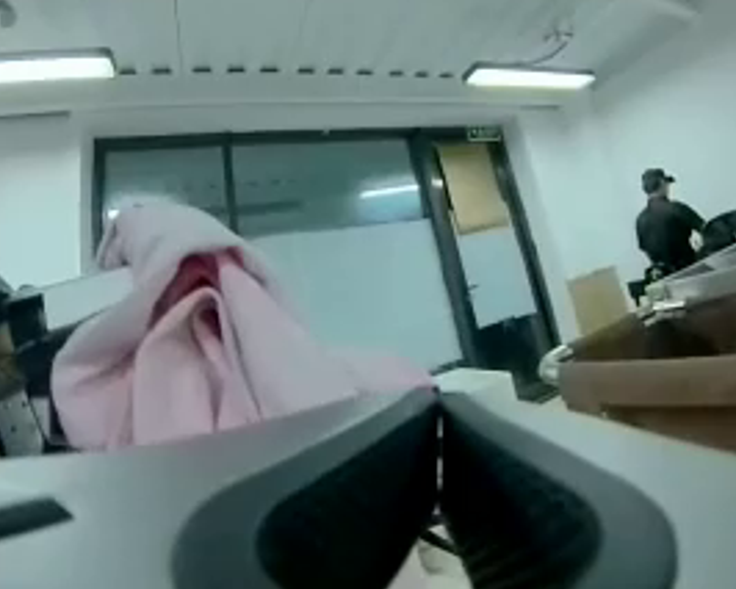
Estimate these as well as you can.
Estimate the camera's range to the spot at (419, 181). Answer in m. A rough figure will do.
3.5
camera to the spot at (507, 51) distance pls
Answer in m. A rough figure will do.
2.8
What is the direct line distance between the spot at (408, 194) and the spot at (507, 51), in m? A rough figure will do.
1.5
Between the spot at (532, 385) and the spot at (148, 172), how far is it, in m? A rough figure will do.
3.6
